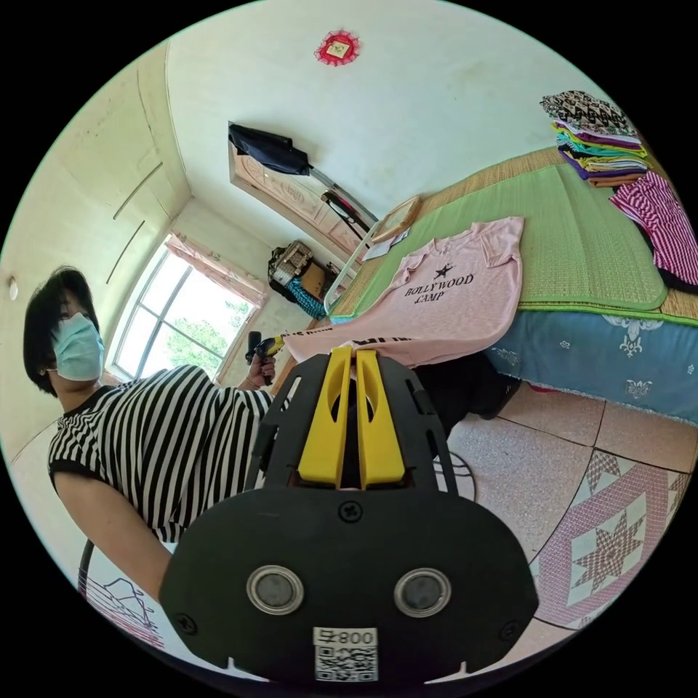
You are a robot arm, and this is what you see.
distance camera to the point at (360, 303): 1.276 meters
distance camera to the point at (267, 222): 2.760 meters
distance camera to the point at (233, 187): 2.113 meters
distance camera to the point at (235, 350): 3.580 meters
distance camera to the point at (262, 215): 2.616 meters
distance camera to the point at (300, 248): 2.938 meters
